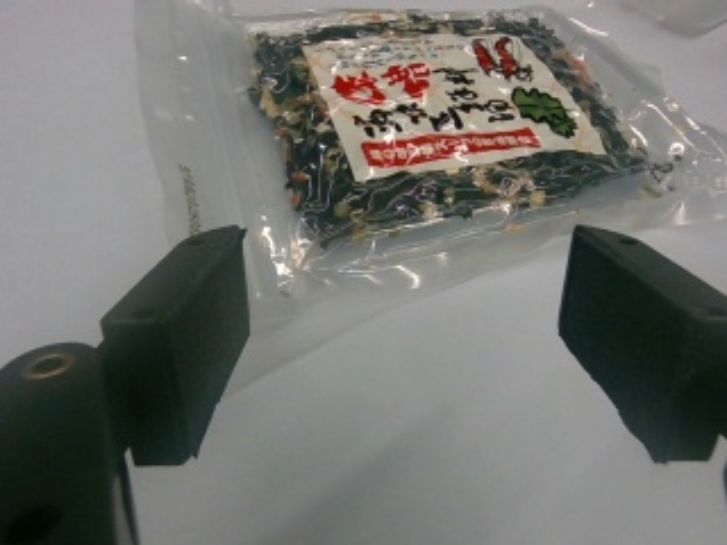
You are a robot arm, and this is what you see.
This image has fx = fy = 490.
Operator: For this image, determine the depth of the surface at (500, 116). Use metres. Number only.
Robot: 0.220
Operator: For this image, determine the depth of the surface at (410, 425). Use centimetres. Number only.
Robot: 15.5
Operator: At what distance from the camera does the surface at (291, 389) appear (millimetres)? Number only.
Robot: 158
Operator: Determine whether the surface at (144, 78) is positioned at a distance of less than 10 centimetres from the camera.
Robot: No
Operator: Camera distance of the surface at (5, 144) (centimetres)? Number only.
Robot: 20.9
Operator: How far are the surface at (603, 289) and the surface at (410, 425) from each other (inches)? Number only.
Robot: 3.3
